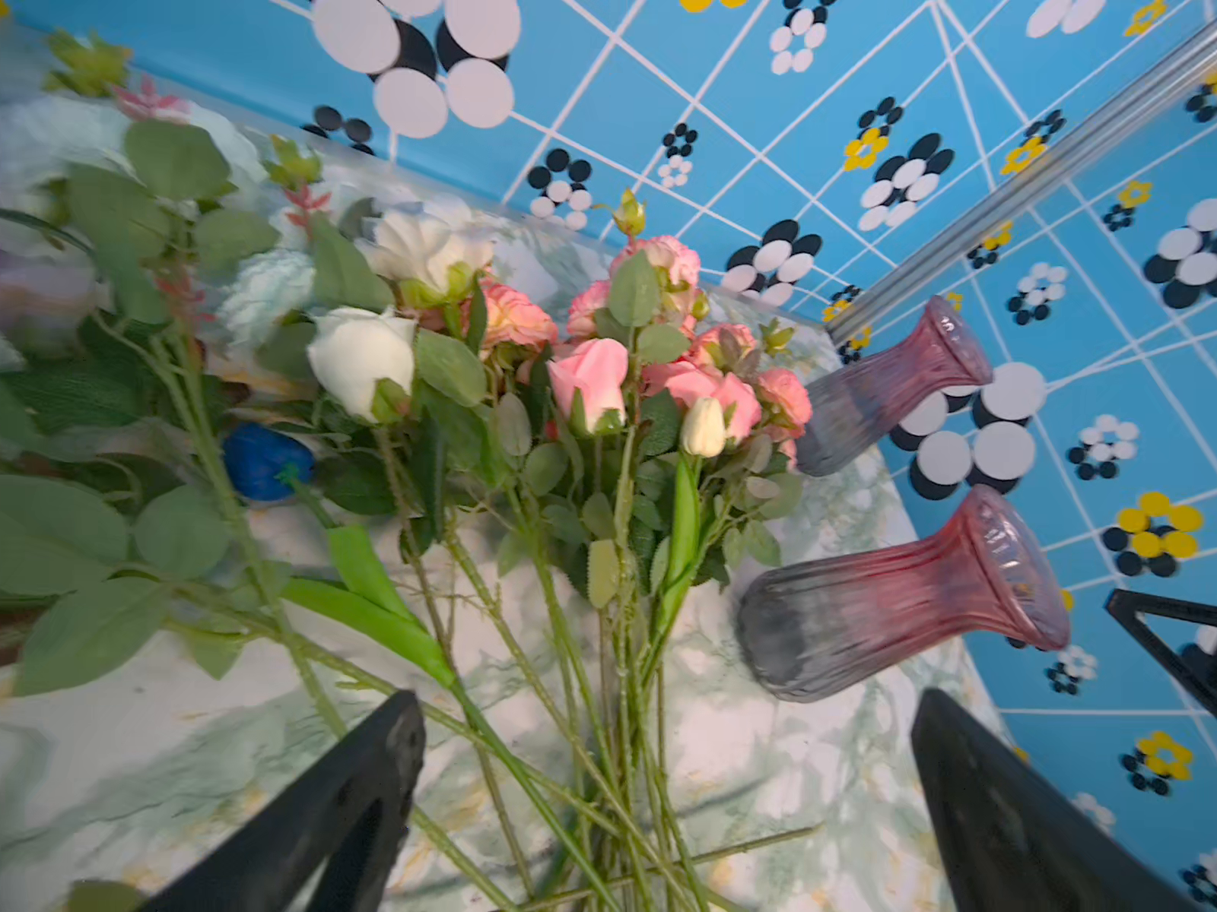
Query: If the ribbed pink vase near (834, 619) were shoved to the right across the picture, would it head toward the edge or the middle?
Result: The edge
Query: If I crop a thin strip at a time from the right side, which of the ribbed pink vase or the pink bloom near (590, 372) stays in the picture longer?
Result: The pink bloom
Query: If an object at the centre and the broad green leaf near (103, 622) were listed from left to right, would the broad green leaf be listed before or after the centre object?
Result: Before
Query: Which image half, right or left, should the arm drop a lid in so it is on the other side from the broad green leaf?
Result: Right
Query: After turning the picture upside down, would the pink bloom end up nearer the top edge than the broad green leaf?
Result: No
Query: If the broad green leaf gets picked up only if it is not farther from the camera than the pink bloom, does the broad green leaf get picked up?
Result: Yes
